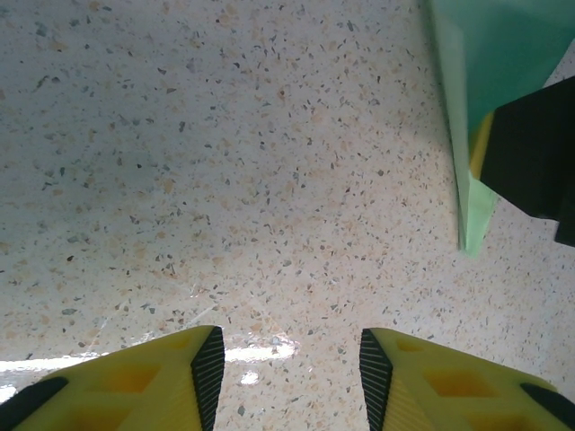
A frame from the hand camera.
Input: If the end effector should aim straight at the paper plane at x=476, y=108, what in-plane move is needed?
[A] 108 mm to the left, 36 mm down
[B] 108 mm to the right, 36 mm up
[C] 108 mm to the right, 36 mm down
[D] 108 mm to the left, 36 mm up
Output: B
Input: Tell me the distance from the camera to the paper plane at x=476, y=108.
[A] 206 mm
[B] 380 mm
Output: A
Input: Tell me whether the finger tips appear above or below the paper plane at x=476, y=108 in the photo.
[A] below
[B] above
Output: A
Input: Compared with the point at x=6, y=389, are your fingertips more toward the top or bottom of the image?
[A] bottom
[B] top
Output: B
